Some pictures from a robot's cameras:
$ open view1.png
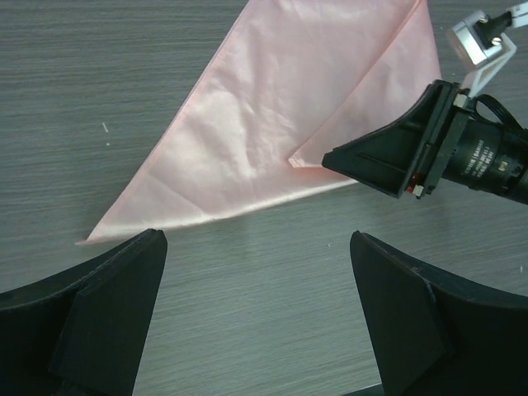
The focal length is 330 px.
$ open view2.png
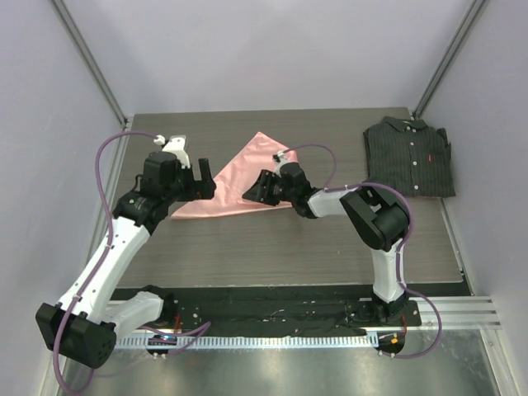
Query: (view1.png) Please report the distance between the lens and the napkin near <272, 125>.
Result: 37.1 centimetres
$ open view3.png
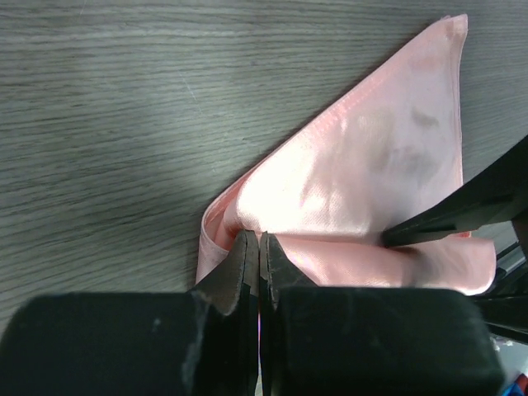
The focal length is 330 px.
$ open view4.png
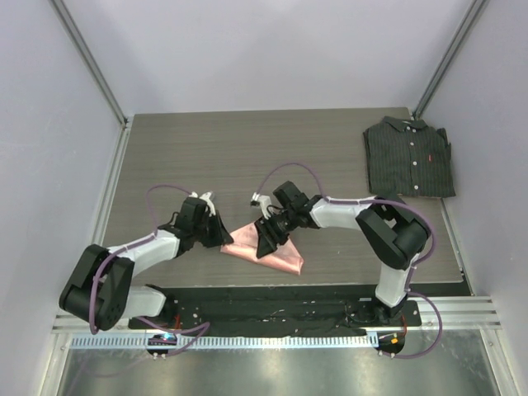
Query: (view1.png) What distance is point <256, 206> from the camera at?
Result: 36.3 centimetres
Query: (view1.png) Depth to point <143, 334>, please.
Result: 12.4 centimetres
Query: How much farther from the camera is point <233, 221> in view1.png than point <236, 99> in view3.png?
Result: 22.8 centimetres
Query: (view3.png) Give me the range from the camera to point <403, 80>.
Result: 17.8 centimetres
